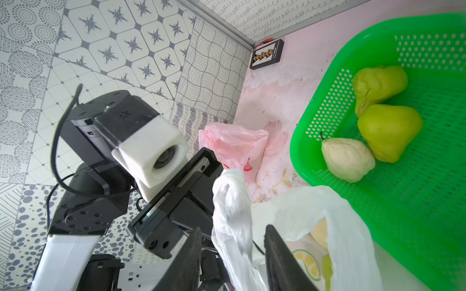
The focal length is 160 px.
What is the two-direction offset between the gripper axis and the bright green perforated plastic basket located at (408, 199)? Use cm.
27.9 right; 10.2 down

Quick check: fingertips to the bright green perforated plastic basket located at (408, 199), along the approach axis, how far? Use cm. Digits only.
13.2

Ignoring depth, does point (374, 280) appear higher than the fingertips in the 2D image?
no

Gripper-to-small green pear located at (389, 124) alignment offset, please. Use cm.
23.3 right; 0.2 up

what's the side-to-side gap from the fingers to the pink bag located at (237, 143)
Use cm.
1.4 right

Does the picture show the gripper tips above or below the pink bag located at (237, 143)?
below

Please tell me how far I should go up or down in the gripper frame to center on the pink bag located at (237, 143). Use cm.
12.6 down

